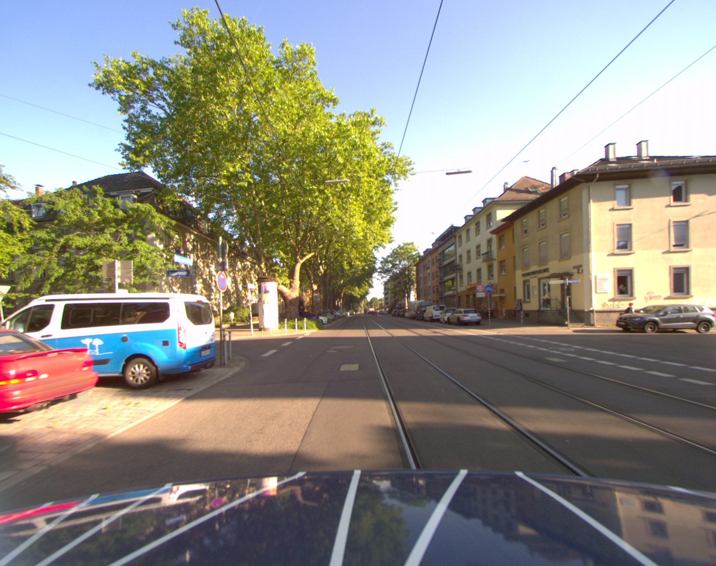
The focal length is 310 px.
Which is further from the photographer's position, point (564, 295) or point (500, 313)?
point (500, 313)

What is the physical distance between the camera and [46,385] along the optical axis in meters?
4.52

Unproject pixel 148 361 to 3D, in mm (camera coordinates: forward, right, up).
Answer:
(6446, -4388, -1656)

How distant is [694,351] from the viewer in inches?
432

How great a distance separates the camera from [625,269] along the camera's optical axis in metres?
20.8

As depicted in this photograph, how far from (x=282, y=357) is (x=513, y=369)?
7720 mm

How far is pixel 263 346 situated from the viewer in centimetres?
1471

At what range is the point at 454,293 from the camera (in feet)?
171

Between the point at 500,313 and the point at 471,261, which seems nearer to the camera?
the point at 500,313

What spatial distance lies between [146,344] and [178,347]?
2.08 ft

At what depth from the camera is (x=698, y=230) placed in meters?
20.6

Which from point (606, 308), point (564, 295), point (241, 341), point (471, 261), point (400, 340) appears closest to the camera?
point (400, 340)

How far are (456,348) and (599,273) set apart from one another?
1514 centimetres

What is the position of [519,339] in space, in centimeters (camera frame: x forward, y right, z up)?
(1510, 789, -281)

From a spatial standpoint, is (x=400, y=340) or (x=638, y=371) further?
(x=400, y=340)

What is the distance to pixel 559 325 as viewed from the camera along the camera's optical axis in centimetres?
2162

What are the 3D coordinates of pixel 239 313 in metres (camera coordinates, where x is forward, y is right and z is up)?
(38.64, -14.71, -3.91)

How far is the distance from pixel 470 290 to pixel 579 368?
37.9 metres

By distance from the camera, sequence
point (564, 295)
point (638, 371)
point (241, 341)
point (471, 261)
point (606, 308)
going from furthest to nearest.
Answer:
1. point (471, 261)
2. point (564, 295)
3. point (606, 308)
4. point (241, 341)
5. point (638, 371)

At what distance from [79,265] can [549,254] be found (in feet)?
106

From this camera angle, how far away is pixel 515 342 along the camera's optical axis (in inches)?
547

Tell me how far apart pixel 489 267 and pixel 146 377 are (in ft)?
126

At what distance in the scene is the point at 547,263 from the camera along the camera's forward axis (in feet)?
82.4
